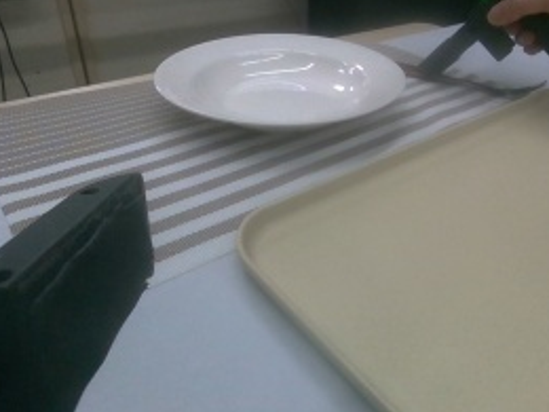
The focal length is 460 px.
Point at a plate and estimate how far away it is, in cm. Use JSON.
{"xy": [279, 79], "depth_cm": 45.3}
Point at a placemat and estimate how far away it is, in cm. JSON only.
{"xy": [83, 146], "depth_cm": 34.3}
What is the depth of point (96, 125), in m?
0.376
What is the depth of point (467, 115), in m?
0.418
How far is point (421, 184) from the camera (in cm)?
31.0
